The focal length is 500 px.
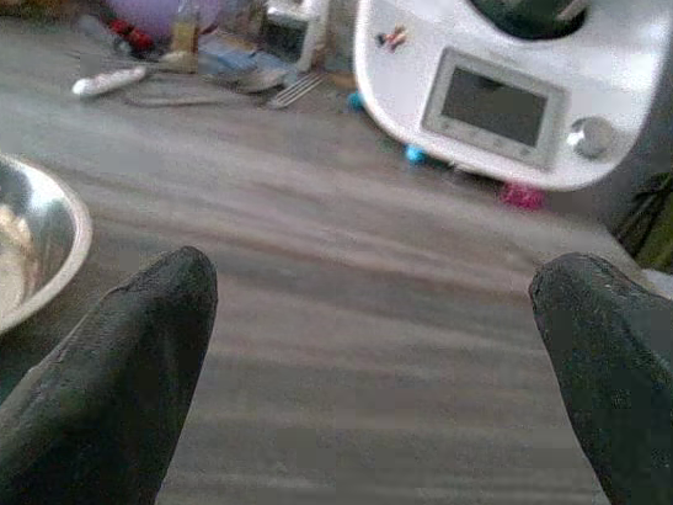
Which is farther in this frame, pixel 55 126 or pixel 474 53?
pixel 474 53

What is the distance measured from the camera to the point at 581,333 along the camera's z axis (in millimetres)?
82

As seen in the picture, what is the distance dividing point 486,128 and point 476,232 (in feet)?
0.394

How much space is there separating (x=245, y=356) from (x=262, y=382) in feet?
0.046

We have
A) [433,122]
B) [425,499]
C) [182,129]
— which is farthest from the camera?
[433,122]

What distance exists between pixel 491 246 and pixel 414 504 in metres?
0.219

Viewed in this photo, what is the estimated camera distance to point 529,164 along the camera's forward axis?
17.04 inches

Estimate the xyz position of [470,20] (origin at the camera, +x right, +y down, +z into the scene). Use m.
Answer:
(0.123, -0.212, 0.452)

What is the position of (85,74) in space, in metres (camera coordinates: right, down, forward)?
(-0.196, -0.139, 0.387)

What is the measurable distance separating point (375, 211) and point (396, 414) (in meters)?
0.172

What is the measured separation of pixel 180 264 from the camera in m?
0.092

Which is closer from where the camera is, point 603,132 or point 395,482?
point 395,482

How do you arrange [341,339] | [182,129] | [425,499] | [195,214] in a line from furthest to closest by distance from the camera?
[182,129] → [195,214] → [341,339] → [425,499]

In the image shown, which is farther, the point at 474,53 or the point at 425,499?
the point at 474,53

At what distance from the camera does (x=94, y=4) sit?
1.606ft

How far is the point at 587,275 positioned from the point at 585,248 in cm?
35.3

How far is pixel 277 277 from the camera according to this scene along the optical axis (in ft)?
0.806

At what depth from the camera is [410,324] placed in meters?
0.246

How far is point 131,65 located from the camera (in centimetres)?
43.1

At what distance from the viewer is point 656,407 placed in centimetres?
6.2

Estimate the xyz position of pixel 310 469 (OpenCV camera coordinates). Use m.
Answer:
(-0.008, 0.071, 0.164)

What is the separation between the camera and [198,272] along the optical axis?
9.4 centimetres

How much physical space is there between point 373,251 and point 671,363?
234 millimetres
